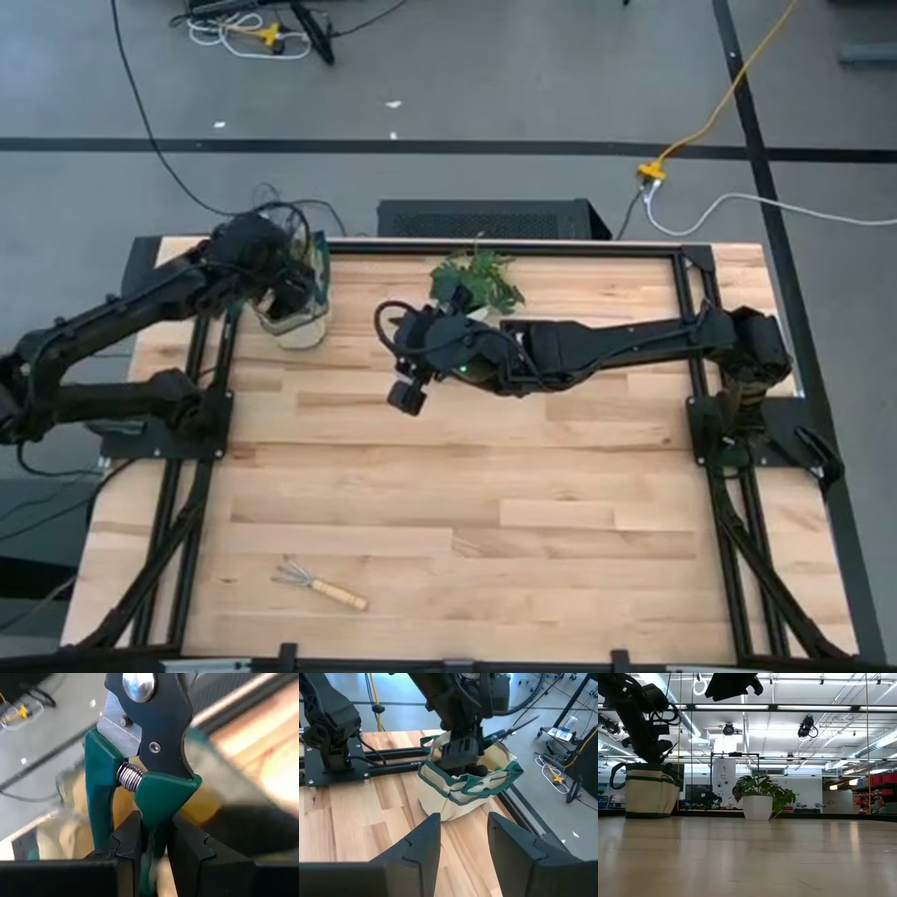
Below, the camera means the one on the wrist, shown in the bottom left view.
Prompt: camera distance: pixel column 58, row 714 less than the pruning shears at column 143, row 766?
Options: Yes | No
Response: No

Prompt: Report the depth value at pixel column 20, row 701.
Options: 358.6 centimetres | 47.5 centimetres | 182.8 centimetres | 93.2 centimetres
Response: 182.8 centimetres

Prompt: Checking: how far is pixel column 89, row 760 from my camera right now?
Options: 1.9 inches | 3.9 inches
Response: 3.9 inches

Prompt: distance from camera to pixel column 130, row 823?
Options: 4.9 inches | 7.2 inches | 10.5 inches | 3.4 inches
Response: 3.4 inches

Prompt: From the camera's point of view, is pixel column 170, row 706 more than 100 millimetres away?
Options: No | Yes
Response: No

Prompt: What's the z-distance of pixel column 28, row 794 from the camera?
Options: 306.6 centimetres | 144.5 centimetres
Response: 144.5 centimetres

